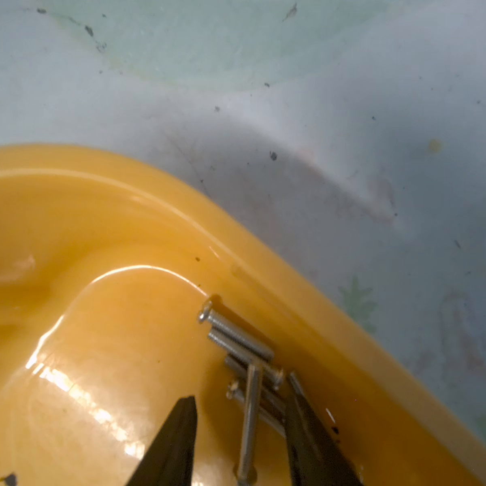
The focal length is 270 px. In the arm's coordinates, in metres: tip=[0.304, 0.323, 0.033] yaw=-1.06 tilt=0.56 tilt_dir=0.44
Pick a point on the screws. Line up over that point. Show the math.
Screws: pixel (248, 420)
Spot straight below the gripper: (234, 395)
Gap right in the picture ~ 0.005 m
Gap up in the picture ~ -0.007 m
Picture right, in the arm's axes = (cos(yaw), sin(yaw)) = (cos(-1.06), sin(-1.06)) = (0.489, -0.872)
Picture up, in the arm's axes = (-sin(yaw), cos(yaw)) = (0.872, 0.489)
Move = gap right * picture right + gap up * picture up = 0.005 * (0.489, -0.872) + (-0.007) * (0.872, 0.489) = (-0.004, -0.008) m
Target = tip + move = (0.304, 0.323) + (-0.004, -0.008) = (0.300, 0.315) m
Length of the move = sqrt((-0.004)**2 + (-0.008)**2) = 0.009 m
Lined up already (within 0.02 m)? 0.009 < 0.02, so yes
